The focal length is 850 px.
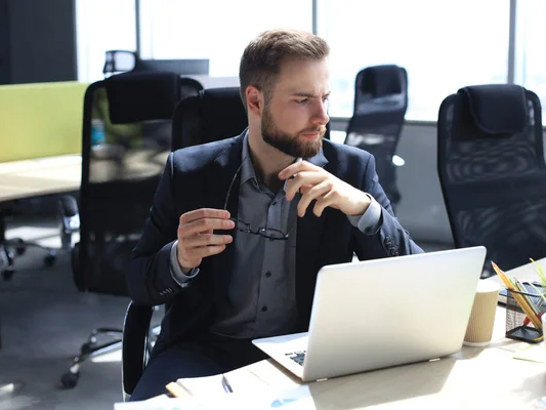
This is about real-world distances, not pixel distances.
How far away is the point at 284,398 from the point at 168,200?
0.77 metres

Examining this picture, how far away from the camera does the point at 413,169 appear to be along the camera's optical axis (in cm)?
575

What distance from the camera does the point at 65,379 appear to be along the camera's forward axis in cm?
336

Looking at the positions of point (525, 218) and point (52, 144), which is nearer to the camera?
point (525, 218)

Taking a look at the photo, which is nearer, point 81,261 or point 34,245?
point 81,261

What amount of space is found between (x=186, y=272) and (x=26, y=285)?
132 inches

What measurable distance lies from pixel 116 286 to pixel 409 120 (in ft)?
10.1

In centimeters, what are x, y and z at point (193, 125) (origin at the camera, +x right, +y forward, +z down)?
(-21, 228, -21)

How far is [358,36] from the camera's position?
238 inches

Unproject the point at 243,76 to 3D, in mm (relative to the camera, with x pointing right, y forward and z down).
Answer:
(-70, 2007, -302)

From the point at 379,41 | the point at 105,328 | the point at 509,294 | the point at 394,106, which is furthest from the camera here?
the point at 379,41

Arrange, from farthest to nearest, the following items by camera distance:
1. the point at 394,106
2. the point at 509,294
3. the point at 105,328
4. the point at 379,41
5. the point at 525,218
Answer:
the point at 379,41, the point at 394,106, the point at 105,328, the point at 525,218, the point at 509,294

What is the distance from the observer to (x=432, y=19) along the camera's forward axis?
5624 mm

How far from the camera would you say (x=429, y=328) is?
146 cm

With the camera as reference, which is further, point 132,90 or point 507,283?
point 132,90

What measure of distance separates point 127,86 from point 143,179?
360 millimetres

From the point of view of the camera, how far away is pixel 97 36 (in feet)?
24.5

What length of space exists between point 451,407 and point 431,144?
14.7ft

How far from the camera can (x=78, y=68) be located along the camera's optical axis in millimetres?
7401

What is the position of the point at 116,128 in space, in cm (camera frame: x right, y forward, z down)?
(-59, 320, -29)

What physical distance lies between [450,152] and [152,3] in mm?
5123

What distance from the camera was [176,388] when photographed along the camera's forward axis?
1380 millimetres

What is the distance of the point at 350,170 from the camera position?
6.62 ft
